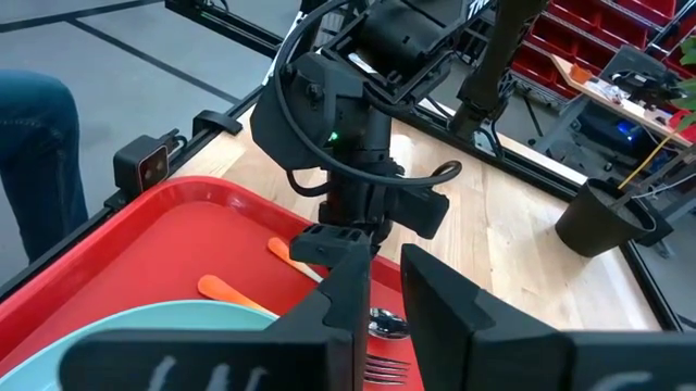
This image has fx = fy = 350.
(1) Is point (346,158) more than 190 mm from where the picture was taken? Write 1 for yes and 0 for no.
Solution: 1
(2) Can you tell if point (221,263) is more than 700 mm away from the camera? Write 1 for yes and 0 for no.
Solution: 0
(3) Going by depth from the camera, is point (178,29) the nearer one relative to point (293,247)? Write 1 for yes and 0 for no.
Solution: 0
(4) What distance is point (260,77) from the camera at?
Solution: I'd estimate 2254 mm.
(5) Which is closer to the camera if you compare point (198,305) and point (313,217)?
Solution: The closer one is point (198,305).
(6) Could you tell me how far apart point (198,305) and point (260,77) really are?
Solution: I get 2208 mm.
